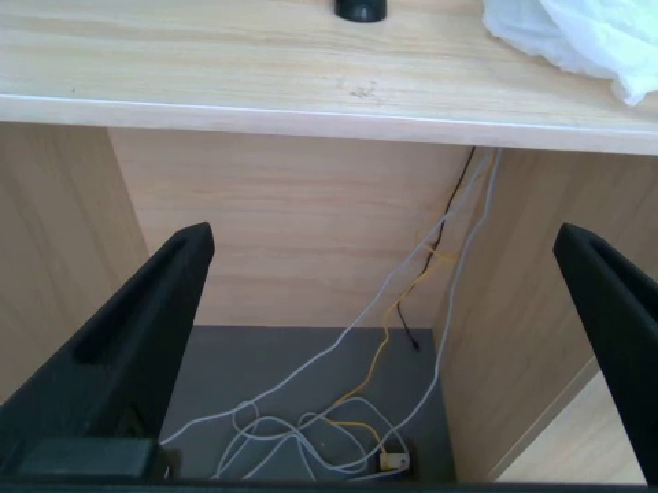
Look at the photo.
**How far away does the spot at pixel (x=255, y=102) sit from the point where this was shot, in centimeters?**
31.0 centimeters.

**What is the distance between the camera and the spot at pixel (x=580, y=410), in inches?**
25.3 inches.

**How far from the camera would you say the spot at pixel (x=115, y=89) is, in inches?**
12.3 inches.

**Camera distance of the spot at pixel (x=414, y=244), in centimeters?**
107.9 centimeters.

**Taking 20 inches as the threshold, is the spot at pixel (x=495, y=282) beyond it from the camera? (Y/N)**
Y.

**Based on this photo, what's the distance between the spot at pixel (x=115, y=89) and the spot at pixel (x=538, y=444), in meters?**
0.772 meters.

